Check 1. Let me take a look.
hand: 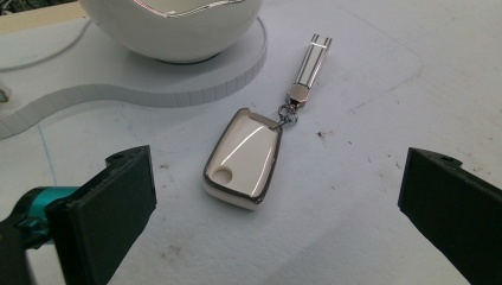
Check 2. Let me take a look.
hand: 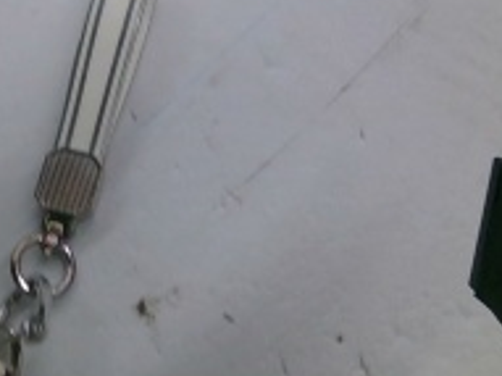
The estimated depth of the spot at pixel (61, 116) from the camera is 158mm.
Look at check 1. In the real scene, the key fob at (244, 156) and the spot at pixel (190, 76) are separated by 87mm, point to point.
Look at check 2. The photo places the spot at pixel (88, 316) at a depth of 148mm.
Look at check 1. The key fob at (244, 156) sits 163mm from the camera.
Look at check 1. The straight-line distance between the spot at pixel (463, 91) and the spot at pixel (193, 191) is 261mm.
